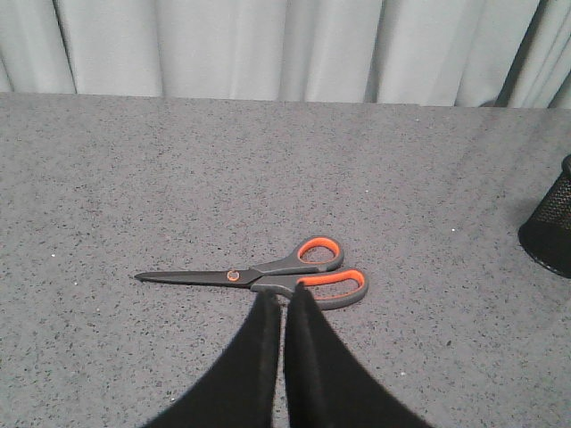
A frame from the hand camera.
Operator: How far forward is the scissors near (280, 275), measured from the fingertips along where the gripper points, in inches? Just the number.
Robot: 9.4
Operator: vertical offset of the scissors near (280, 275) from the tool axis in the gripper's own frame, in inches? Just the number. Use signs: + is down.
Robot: 5.0
